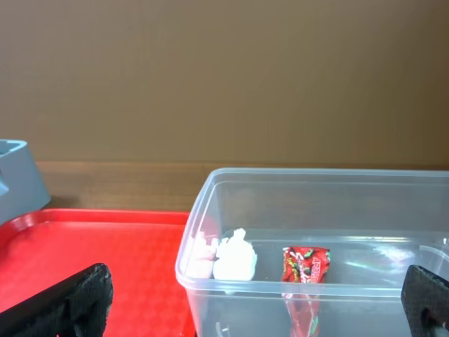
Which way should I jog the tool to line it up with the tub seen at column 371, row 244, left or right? right
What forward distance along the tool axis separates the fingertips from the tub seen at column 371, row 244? 245 mm
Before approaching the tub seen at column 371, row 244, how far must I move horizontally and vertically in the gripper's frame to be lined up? 147 mm right, 183 mm down
